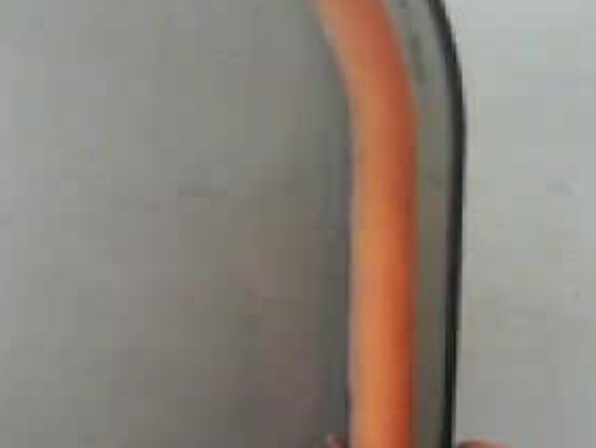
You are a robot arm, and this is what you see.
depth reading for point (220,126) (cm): 20
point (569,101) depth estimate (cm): 19
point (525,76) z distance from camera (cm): 19
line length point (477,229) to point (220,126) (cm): 5
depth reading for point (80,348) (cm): 21
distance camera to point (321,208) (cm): 20
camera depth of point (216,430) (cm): 21
